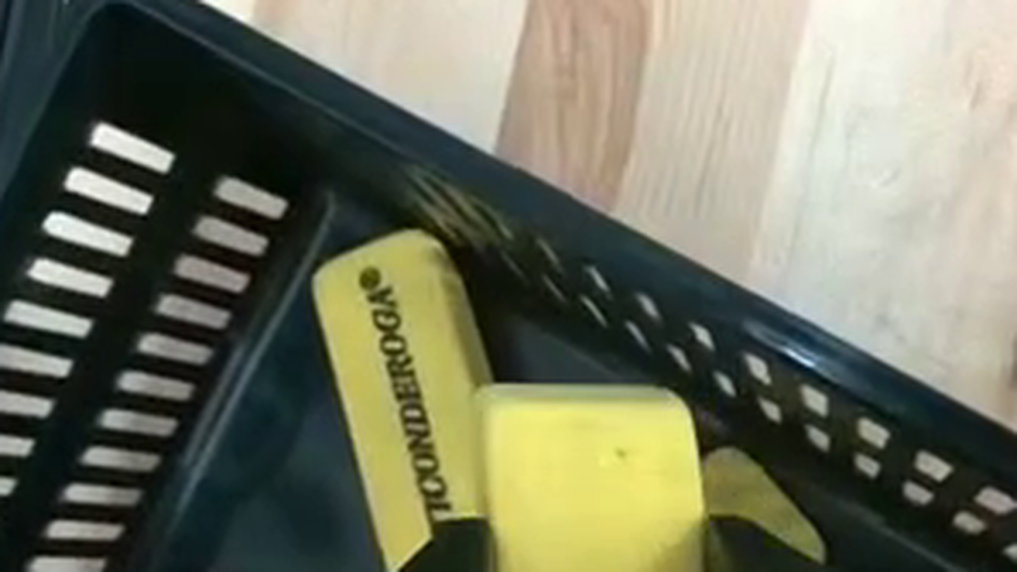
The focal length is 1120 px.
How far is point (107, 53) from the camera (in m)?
0.147
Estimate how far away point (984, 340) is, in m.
0.153
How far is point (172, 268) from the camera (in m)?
0.174
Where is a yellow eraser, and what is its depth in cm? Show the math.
Position in the image: (398, 327)
Endpoints: (347, 414), (486, 378)
Apparent size = √((486 - 347)² + (414 - 378)²) = 144 px
Real size ≈ 2.3 cm
Depth = focal length · real size / apparent size = 1120 · 2.3 / 144 = 17.9 cm
